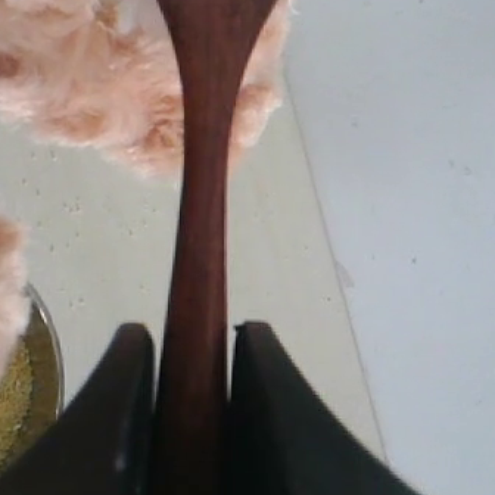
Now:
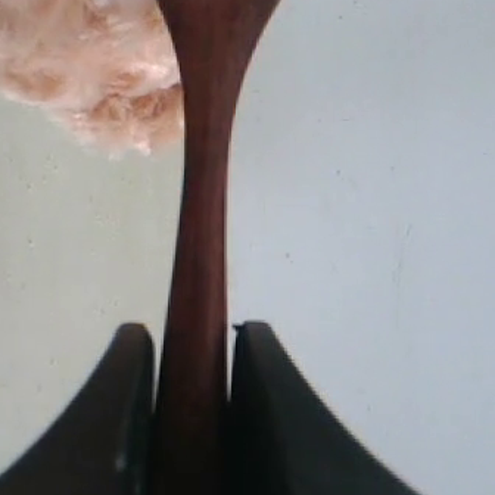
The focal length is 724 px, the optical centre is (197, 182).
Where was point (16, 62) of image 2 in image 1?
[55, 106]
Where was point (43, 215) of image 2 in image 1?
[150, 260]
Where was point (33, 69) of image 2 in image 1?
[73, 110]
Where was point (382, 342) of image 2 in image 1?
out of view
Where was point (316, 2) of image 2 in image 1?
out of view
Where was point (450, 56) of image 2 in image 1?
out of view
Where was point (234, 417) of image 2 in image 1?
on the gripper
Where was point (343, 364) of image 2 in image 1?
out of view
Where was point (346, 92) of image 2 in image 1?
[440, 76]
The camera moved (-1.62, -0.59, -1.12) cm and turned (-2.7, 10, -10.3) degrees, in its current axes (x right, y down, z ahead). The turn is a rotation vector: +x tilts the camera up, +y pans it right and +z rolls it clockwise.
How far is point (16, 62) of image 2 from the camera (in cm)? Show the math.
Same point in image 1: (55, 106)
Lens distortion: small
Corrected for the turn = (55, 106) rotated by (2.7, -10, 10.3) degrees = (-63, 29)
Disparity in x = -63 - 16 = -79 px
Pixels from centre = -63 - 197 = -260 px
Depth = (focal length * move right - pixels from centre * move ahead) / disparity = (724 * (-1.62) - (-260) * (-1.12)) / (-79) = (-1172.88 - 291.2) / (-79) = -1464.08 / (-79) = 18.5 cm
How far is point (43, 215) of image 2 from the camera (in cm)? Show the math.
Same point in image 1: (150, 260)
Lens distortion: small
Corrected for the turn = (150, 260) rotated by (2.7, -10, 10.3) degrees = (11, 206)
Disparity in x = 11 - 43 = -32 px
Pixels from centre = 11 - 197 = -186 px
Depth = (focal length * move right - pixels from centre * move ahead) / disparity = (724 * (-1.62) - (-186) * (-1.12)) / (-32) = (-1172.88 - 208.32) / (-32) = -1381.2 / (-32) = 43.2 cm
